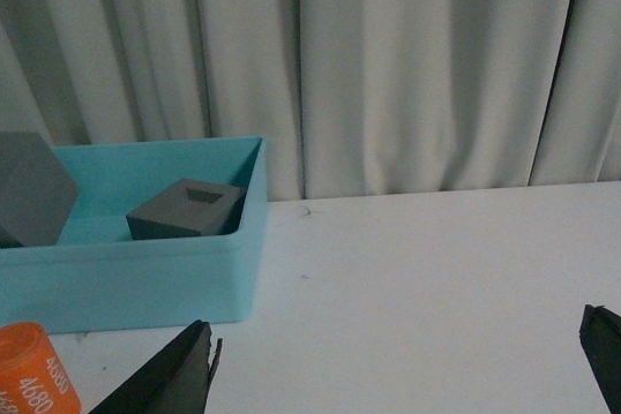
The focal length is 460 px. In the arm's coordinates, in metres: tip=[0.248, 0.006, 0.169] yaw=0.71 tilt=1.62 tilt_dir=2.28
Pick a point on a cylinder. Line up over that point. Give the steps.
Cylinder: at (23, 383)
Spot straight below the gripper: below the image
Offset right in the image ~ -0.229 m
Offset up in the image ~ 0.143 m
Image right, in the arm's axes = (cos(yaw), sin(yaw)) = (cos(0.71), sin(0.71)) = (0.758, 0.652)
Image up, in the arm's axes = (-sin(yaw), cos(yaw)) = (-0.652, 0.758)
Move = offset right * image right + offset up * image up = -0.229 * (0.758, 0.652) + 0.143 * (-0.652, 0.758) = (-0.267, -0.041) m
Goal = tip + move = (0.248, 0.006) + (-0.267, -0.041) = (-0.019, -0.035) m
Length of the move = sqrt((-0.267)**2 + (-0.041)**2) = 0.270 m
Lined up before moving (within 0.02 m)? 0.270 >= 0.02, so no
